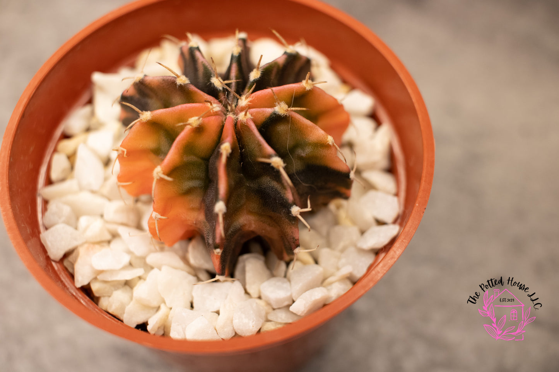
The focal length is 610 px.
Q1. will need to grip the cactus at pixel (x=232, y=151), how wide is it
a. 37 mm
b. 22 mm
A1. a

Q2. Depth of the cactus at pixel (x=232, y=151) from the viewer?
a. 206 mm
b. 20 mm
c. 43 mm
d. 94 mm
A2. d

